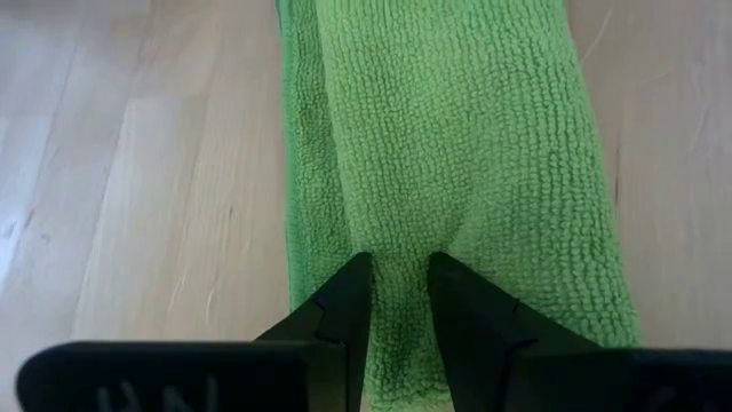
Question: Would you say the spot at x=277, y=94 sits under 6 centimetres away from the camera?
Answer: no

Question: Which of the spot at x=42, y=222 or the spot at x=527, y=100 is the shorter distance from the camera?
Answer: spot at x=527, y=100

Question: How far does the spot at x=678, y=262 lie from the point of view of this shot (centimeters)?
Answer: 9.7

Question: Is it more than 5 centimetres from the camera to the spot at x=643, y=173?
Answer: yes

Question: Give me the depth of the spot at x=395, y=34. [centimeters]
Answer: 11.5

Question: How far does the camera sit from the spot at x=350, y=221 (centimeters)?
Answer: 11.0

